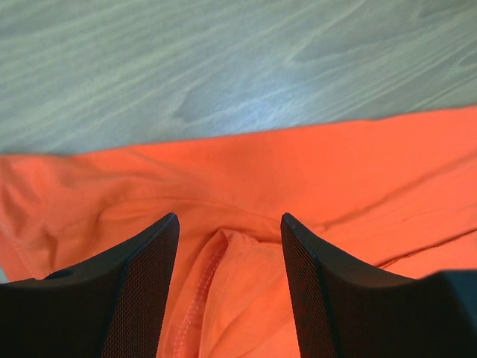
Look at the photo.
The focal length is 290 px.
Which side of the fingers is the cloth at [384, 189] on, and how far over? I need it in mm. Around 138 millimetres right.
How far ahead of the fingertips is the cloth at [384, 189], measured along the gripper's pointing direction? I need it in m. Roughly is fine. 0.08 metres more.
